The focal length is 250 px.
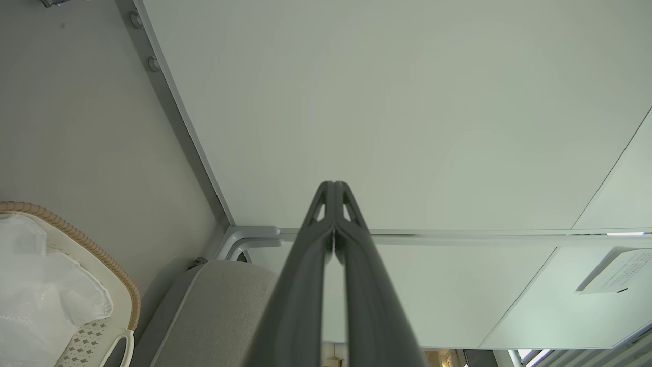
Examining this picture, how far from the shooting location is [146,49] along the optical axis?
0.59 meters

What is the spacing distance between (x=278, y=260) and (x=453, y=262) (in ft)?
2.05

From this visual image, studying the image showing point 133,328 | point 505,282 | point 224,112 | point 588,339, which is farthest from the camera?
point 588,339

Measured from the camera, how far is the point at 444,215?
742 mm

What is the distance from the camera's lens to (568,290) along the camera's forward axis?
2.808 feet

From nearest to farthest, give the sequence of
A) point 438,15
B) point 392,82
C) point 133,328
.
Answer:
point 133,328 < point 438,15 < point 392,82

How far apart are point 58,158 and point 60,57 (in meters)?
0.18

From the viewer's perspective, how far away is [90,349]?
1.183ft

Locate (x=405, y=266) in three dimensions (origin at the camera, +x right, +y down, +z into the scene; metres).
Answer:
(0.274, 0.320, 0.864)

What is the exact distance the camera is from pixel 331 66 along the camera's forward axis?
535 millimetres

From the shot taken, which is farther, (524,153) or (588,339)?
(588,339)

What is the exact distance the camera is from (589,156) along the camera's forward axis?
0.57 meters

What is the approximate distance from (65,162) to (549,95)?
3.079 ft

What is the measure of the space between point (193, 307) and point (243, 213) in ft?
1.07

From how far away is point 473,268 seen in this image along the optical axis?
32.67 inches

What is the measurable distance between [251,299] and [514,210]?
29.45 inches

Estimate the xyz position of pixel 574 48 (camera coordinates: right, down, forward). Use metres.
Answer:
(0.465, -0.236, 0.444)

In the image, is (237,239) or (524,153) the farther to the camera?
(237,239)

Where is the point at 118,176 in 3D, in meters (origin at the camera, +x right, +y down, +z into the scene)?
(-0.450, 0.004, 0.524)

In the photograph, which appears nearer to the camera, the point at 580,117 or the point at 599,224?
the point at 580,117

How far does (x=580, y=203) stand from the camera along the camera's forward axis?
0.66 meters

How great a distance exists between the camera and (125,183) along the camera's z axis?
1.778ft

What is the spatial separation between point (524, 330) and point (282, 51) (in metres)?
1.44
